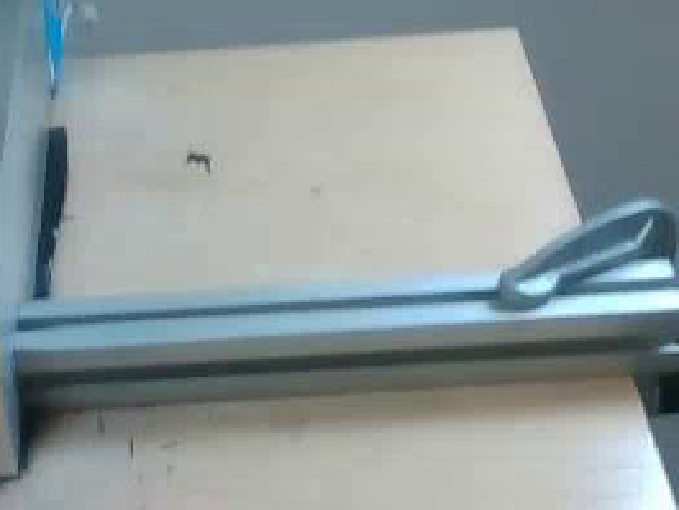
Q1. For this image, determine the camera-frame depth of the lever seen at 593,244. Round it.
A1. Approx. 58 centimeters

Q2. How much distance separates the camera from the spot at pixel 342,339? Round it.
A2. Approx. 56 centimeters

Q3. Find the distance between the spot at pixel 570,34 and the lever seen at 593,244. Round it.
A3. Approx. 82 centimeters

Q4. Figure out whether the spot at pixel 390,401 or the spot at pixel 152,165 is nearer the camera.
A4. The spot at pixel 390,401

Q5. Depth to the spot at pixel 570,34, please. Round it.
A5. Approx. 138 centimeters

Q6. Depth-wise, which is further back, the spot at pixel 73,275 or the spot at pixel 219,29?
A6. The spot at pixel 219,29

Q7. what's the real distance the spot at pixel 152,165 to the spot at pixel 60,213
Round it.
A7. Approx. 5 centimeters

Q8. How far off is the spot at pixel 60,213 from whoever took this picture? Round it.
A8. Approx. 68 centimeters

